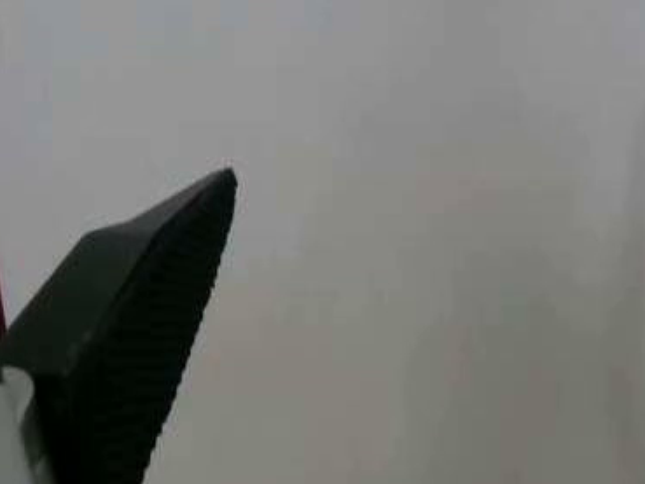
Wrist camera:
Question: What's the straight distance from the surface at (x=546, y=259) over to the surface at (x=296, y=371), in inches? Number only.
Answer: 10.6

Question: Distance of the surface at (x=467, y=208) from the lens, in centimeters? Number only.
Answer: 52.8

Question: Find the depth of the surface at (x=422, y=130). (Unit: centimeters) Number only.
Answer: 52.4

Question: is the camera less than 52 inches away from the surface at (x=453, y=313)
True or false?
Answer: True

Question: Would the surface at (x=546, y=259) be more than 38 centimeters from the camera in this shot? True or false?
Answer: True

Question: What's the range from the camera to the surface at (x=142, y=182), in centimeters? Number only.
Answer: 60.8

